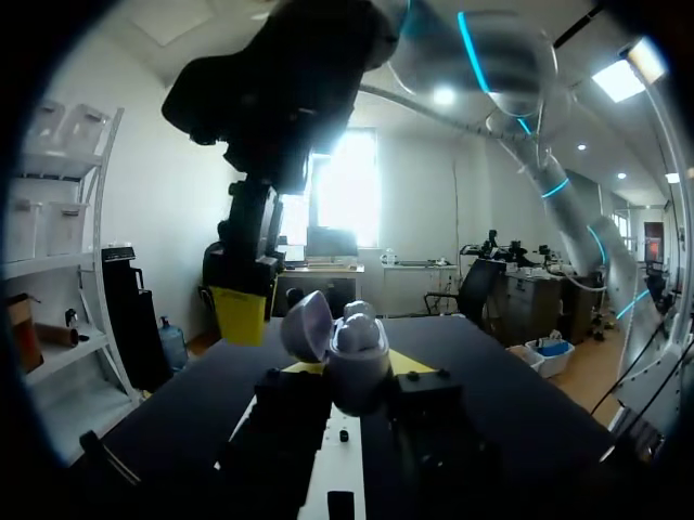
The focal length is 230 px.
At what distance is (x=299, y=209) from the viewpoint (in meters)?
2.912

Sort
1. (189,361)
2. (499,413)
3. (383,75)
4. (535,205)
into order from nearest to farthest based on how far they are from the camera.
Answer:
(499,413), (189,361), (383,75), (535,205)

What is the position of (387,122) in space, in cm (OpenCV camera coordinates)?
(40.5, -190.3, 261.5)

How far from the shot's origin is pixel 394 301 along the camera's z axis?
2415mm

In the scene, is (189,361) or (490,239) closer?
(189,361)

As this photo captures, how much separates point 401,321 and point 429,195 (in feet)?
8.274

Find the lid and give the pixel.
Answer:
[306,327]

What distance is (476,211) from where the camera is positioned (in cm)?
275.9

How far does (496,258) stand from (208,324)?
3051mm

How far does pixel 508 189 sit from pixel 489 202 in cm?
40.7

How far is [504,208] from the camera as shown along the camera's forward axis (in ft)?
8.834

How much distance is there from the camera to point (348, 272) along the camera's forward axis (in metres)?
2.060

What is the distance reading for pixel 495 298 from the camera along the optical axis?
1.870 metres

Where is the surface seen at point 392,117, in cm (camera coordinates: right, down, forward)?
(45.0, -191.9, 250.1)

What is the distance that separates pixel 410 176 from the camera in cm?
277.3

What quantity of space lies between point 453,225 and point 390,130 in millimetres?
1554

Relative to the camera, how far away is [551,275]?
126.8 cm

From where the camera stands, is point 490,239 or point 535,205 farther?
point 535,205
